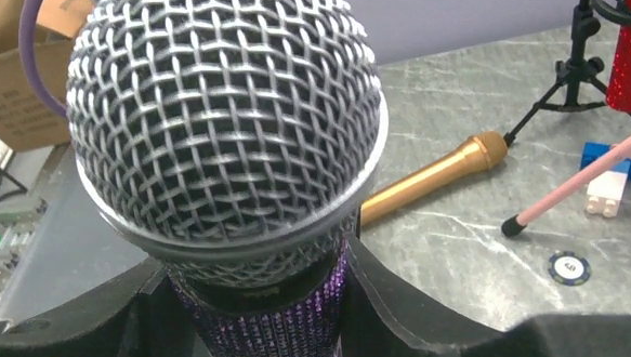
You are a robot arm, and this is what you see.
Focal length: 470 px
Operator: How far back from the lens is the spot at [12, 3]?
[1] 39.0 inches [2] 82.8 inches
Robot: [1]
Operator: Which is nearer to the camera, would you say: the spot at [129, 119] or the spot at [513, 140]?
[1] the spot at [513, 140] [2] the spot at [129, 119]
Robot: [2]
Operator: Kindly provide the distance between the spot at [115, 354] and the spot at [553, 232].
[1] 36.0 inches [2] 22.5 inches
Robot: [2]
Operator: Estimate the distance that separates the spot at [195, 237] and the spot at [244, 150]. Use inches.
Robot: 0.6 inches
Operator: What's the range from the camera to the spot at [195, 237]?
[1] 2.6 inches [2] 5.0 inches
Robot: [1]
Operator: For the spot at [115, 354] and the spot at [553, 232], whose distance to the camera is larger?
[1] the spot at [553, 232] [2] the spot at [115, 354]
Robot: [1]
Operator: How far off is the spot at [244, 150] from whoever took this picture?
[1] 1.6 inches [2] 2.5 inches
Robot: [2]
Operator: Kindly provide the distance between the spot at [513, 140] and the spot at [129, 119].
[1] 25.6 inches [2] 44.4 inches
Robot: [1]
